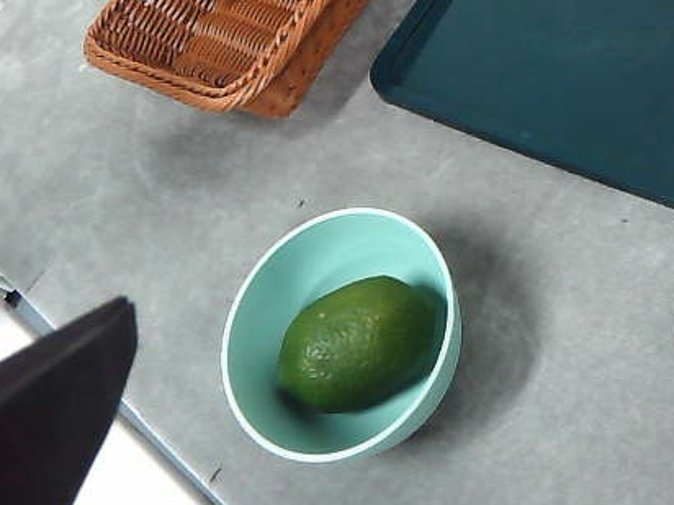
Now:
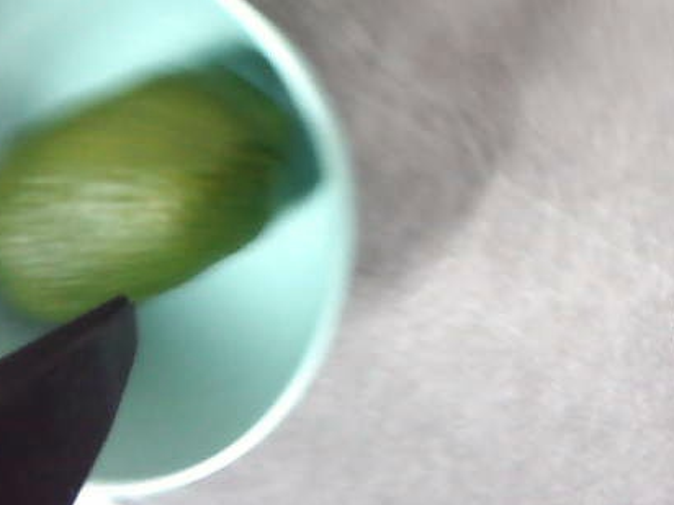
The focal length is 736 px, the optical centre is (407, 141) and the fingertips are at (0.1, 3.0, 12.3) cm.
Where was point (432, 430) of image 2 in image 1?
out of view
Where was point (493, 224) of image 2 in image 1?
[541, 386]
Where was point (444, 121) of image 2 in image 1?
[514, 328]
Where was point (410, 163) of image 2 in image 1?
[495, 351]
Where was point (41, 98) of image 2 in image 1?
[323, 292]
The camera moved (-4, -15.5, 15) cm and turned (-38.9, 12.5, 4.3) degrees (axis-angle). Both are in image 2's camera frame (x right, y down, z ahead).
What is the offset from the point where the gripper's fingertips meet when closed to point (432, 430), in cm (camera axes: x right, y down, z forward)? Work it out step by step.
Match in image 1: out of view, so can't triangulate
Depth by eye ≈ 20.6 cm
Right of the camera = (x - centre x) * depth / focal length = (432 - 407) * 20.6 / 736 = 0.7 cm
Down from the camera = (y - centre y) * depth / focal length = (430 - 141) * 20.6 / 736 = 8.1 cm
Offset = (right, down, depth) - fingertips = (0.7, 8.1, 20.6) - (0.1, 3.0, 12.3) = (0.6, 5.1, 8.3) cm
Is that point where the fingertips would close? no
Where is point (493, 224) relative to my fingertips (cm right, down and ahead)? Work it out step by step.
Match in image 1: (541, 386)
Lens distortion: small
Without the rotation = (541, 386) rotated by (38.9, -12.5, -4.3) degrees = (372, -140)
Disparity in y = -140 - 224 = -364 px
Pixels from centre = -140 - 141 = -281 px
Depth = (focal length * move down - pixels from centre * move ahead) / disparity = (736 * (-15.5) - (-281) * 15) / (-364) = (-11408 - (-4215)) / (-364) = -7193 / (-364) = 19.8 cm
Right of the camera = (x - centre x) * depth / focal length = (493 - 407) * 19.8 / 736 = 2.3 cm
Down from the camera = (y - centre y) * depth / focal length = (224 - 141) * 19.8 / 736 = 2.2 cm
Offset = (right, down, depth) - fingertips = (2.3, 2.2, 19.8) - (0.1, 3.0, 12.3) = (2.2, -0.8, 7.5) cm
Is that point where the fingertips would close? no
